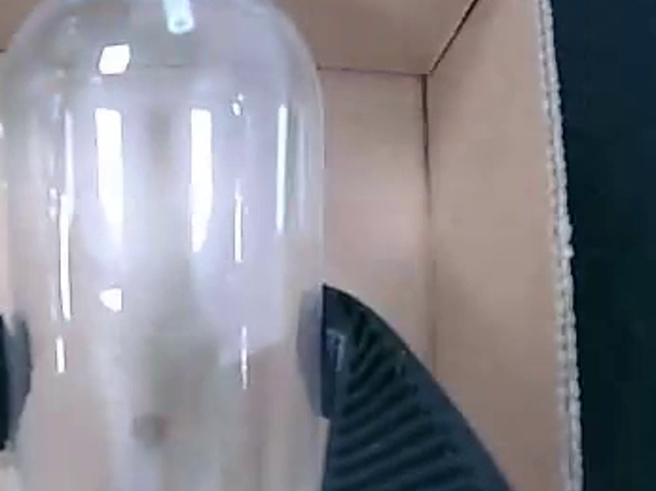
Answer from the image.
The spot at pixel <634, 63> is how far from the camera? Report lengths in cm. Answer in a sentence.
The spot at pixel <634, 63> appears at a camera distance of 18.1 cm.
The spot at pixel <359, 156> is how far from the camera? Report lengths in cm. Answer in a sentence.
The spot at pixel <359, 156> appears at a camera distance of 17.5 cm.
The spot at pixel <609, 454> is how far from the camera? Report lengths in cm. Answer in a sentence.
The spot at pixel <609, 454> appears at a camera distance of 16.4 cm.
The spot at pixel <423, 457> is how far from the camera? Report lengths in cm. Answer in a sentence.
The spot at pixel <423, 457> appears at a camera distance of 10.5 cm.
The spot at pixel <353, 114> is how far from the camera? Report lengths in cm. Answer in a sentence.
The spot at pixel <353, 114> appears at a camera distance of 17.7 cm.
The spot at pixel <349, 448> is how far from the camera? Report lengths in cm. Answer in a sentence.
The spot at pixel <349, 448> appears at a camera distance of 10.6 cm.
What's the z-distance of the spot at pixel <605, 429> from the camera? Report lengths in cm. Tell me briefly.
The spot at pixel <605, 429> sits 16.5 cm from the camera.
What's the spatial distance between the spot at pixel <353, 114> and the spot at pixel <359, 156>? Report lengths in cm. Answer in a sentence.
Measured point to point, the spot at pixel <353, 114> and the spot at pixel <359, 156> are 0.9 cm apart.
